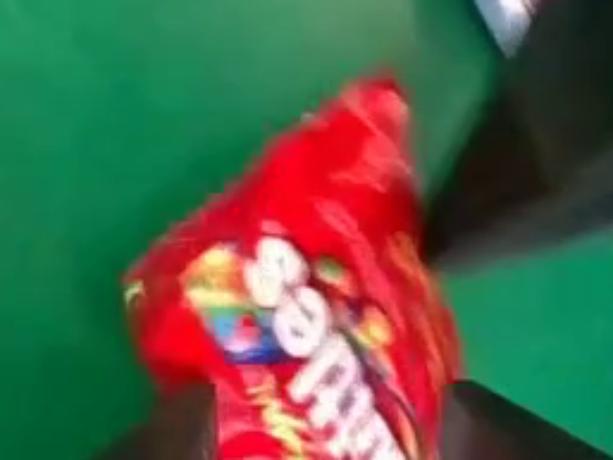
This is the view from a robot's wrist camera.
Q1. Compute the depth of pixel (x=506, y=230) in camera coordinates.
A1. Somewhere near 14.4 cm.

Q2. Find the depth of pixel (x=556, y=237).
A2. About 14.4 cm.

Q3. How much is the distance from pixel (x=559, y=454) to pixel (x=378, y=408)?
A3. roughly 5.2 cm

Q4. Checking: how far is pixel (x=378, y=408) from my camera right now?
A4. 13.0 cm or so.

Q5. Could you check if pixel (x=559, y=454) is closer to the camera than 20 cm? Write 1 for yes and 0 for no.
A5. 1

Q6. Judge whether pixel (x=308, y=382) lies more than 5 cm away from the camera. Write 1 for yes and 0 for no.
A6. 1

